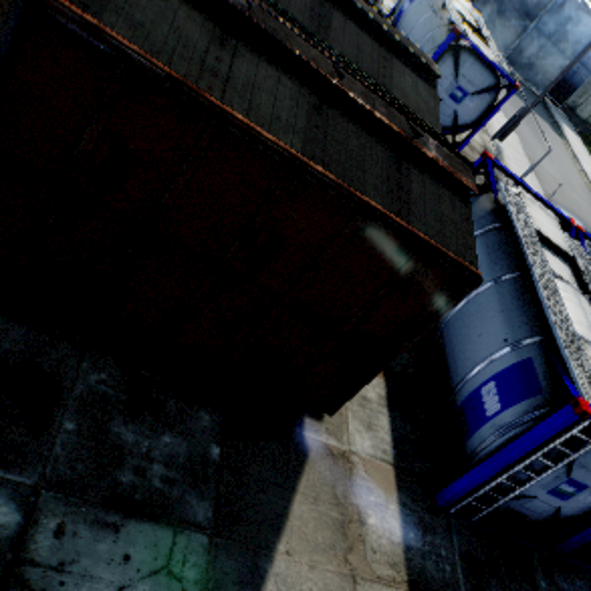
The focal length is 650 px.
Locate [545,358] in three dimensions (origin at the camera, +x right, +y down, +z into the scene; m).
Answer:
(3.90, 0.97, 9.51)

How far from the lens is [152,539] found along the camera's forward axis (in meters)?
6.89

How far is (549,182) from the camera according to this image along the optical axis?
3030cm

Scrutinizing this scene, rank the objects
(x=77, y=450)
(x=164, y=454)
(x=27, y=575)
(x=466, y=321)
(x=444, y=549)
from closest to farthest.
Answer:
(x=27, y=575)
(x=77, y=450)
(x=164, y=454)
(x=444, y=549)
(x=466, y=321)

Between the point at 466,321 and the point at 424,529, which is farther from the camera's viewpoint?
the point at 466,321

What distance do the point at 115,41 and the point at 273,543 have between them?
18.1 ft

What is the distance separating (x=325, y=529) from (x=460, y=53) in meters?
17.1

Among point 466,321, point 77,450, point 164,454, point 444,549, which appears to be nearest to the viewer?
point 77,450

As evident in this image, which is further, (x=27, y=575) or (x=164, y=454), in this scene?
(x=164, y=454)

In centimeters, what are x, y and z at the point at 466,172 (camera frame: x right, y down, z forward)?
(228, -158, 839)

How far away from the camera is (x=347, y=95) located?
7.52 metres

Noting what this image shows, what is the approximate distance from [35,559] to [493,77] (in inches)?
783

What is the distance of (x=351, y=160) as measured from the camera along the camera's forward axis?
7079 millimetres

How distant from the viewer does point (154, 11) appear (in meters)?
6.41

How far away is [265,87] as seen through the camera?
22.4 feet

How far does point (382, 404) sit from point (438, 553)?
266 cm

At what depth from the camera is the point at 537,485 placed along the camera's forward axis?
30.4 ft

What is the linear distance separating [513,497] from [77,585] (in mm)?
6403

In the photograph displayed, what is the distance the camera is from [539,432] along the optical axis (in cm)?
848

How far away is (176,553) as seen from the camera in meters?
6.92

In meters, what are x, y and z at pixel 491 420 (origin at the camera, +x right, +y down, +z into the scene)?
(3.03, 1.93, 9.47)

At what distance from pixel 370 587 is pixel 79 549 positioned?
12.1ft

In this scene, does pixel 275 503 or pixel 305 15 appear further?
pixel 305 15
